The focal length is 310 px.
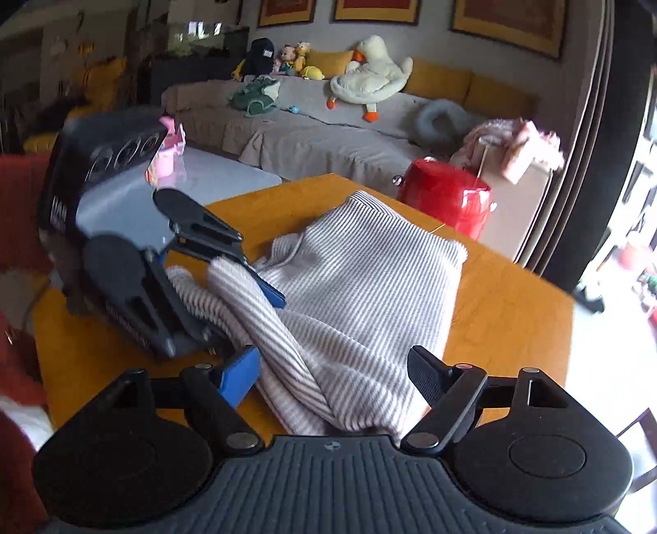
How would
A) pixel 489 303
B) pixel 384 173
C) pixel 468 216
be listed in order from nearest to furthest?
pixel 489 303
pixel 468 216
pixel 384 173

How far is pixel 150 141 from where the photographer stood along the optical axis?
0.162 meters

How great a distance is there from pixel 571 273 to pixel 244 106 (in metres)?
2.138

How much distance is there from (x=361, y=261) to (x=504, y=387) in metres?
0.234

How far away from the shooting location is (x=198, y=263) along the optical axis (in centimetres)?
32.1

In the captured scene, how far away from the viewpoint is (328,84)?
172.2 cm

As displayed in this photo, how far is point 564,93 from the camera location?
1050 millimetres

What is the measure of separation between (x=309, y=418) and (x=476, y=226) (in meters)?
0.692

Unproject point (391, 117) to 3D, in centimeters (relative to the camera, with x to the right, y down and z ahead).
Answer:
(33.2, -91.7, 154.6)

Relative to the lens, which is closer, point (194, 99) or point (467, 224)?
point (467, 224)

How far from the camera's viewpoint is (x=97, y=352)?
20.5 centimetres

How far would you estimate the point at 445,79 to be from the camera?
1.399 meters

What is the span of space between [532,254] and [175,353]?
122.0 cm

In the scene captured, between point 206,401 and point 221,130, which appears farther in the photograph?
point 221,130

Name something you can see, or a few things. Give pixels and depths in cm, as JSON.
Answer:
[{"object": "plush duck", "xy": [370, 82], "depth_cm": 152.4}, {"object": "red pot-shaped container", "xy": [448, 196], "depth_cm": 67.9}, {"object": "grey sofa", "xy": [311, 127], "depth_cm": 147.0}, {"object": "wooden bench", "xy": [509, 304], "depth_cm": 34.9}]

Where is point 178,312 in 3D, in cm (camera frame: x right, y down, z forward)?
(-9.1, 2.0, 16.4)

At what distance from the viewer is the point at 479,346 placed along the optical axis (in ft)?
0.926

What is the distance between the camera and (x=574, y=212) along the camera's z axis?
0.975 metres
